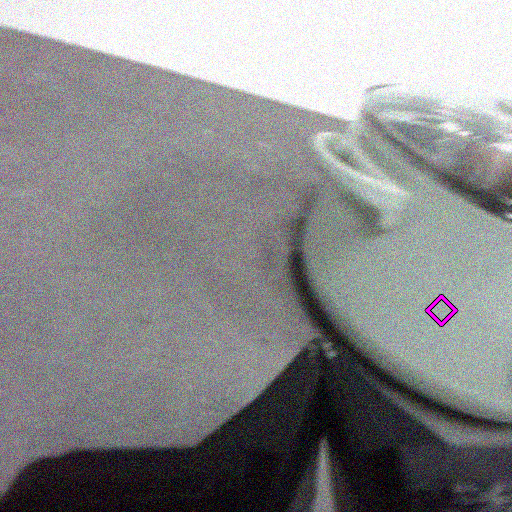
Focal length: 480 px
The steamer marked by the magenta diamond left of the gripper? No
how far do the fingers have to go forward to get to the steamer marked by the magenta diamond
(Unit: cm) 11.7 cm
